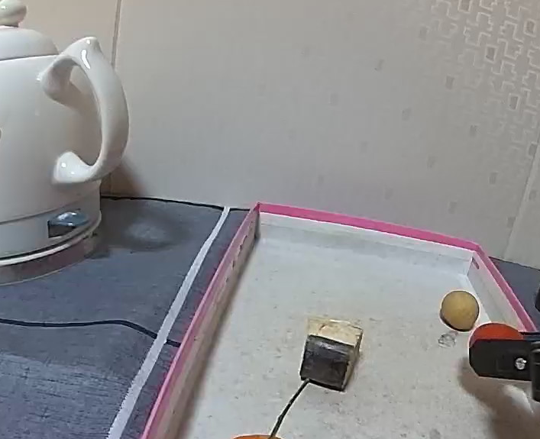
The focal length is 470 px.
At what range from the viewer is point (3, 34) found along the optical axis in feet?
0.898

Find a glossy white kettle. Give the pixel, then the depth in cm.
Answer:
[10,155], 26.1 cm

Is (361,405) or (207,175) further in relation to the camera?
(207,175)

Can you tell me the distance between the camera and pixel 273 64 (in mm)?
394

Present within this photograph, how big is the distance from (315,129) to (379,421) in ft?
0.898

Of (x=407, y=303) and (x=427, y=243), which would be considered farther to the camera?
(x=427, y=243)

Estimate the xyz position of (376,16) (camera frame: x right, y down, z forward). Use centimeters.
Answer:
(8.6, -17.9, 37.0)

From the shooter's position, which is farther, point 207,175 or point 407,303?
point 207,175

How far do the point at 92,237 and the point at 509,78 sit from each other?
0.373 m

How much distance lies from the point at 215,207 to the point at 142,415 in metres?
0.274

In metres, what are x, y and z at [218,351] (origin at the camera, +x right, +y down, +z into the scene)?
(-0.027, 0.067, 0.234)

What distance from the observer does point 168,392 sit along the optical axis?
0.542 feet

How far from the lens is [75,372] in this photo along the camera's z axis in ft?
0.639

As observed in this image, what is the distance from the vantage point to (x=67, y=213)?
0.300 meters

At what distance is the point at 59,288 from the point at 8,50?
0.555 ft

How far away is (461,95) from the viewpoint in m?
0.383

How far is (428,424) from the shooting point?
0.197m

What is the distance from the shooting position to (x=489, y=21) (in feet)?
1.172
